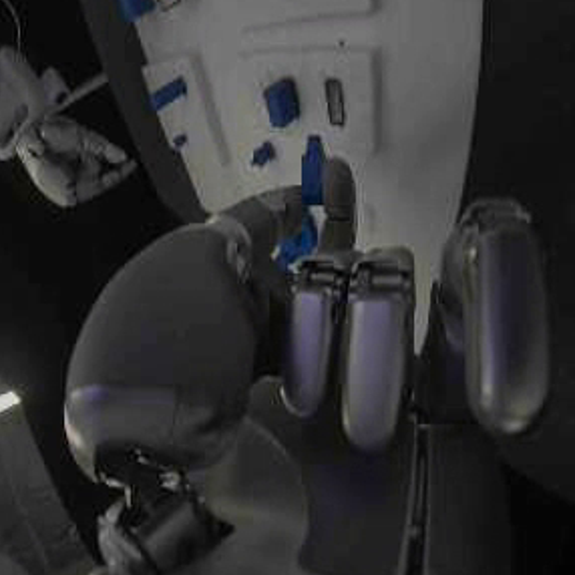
Question: Find how much deeper point 135,89 is than point 493,29 in this image.
(A) 131.5 centimeters
(B) 62.0 centimeters
(C) 29.2 centimeters
(D) 13.8 centimeters
Answer: C

Question: distance from camera to point 242,179?
(A) 18.2 centimeters
(B) 28.2 centimeters
(C) 43.4 centimeters
(D) 67.0 centimeters
Answer: B

Question: Checking: how far is point 177,27 from my camera right now?
(A) 19.9 centimeters
(B) 2.3 centimeters
(C) 9.7 centimeters
(D) 4.8 centimeters
Answer: A

Question: checking depth order, point 53,177 or point 389,93 nearer the camera?
(A) point 53,177
(B) point 389,93
Answer: B

Question: What's the camera depth reading for point 202,73?
(A) 42.3 centimeters
(B) 21.3 centimeters
(C) 10.7 centimeters
Answer: B

Question: Report the point-to-point distance between point 53,177 and point 135,89.
(A) 18.9 centimeters
(B) 10.2 centimeters
Answer: A

